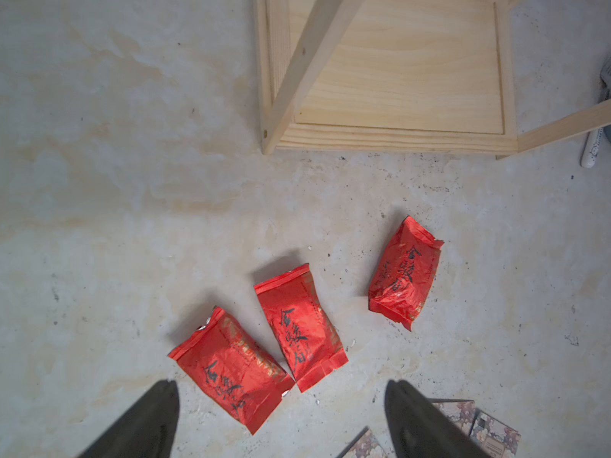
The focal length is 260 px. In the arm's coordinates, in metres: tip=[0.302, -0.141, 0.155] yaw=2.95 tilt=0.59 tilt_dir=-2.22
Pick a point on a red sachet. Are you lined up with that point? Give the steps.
Red sachet: pixel (305, 333)
Going straight down, the gripper lands at: (232, 313)
Offset right in the picture ≈ 0.064 m
Offset up in the picture ≈ -0.018 m
Picture right, in the arm's axes = (cos(yaw), sin(yaw)) = (cos(2.95), sin(2.95)) = (-0.982, 0.190)
Picture up, in the arm's axes = (-sin(yaw), cos(yaw)) = (-0.190, -0.982)
Move = offset right * picture right + offset up * picture up = 0.064 * (-0.982, 0.190) + (-0.018) * (-0.190, -0.982) = (-0.059, 0.030) m
Target = tip + move = (0.302, -0.141) + (-0.059, 0.030) = (0.243, -0.111) m
Length of the move = sqrt((-0.059)^2 + 0.030^2) = 0.066 m
Lined up (within 0.02 m)? 0.066 >= 0.02, so no
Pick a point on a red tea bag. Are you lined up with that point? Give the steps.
Red tea bag: pixel (236, 373)
Going straight down, the gripper lands at: (232, 313)
Offset right in the picture ≈ 0.002 m
Offset up in the picture ≈ -0.043 m
Picture right, in the arm's axes = (cos(yaw), sin(yaw)) = (cos(2.95), sin(2.95)) = (-0.982, 0.190)
Picture up, in the arm's axes = (-sin(yaw), cos(yaw)) = (-0.190, -0.982)
Move = offset right * picture right + offset up * picture up = 0.002 * (-0.982, 0.190) + (-0.043) * (-0.190, -0.982) = (0.006, 0.043) m
Target = tip + move = (0.302, -0.141) + (0.006, 0.043) = (0.308, -0.098) m
Length of the move = sqrt(0.006^2 + 0.043^2) = 0.043 m
Lined up (within 0.02 m)? 0.043 >= 0.02, so no
